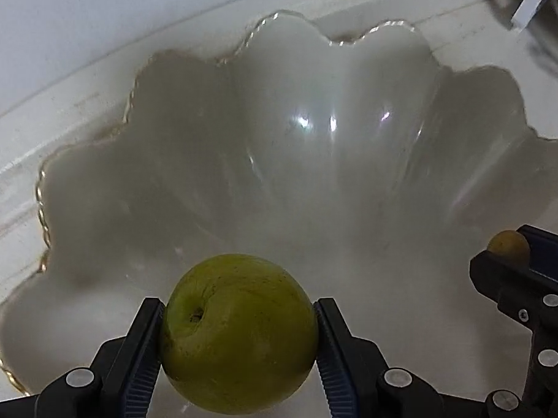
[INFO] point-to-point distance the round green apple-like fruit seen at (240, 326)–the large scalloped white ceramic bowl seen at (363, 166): 139 mm
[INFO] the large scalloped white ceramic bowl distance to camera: 197 mm
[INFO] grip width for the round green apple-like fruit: 42 mm
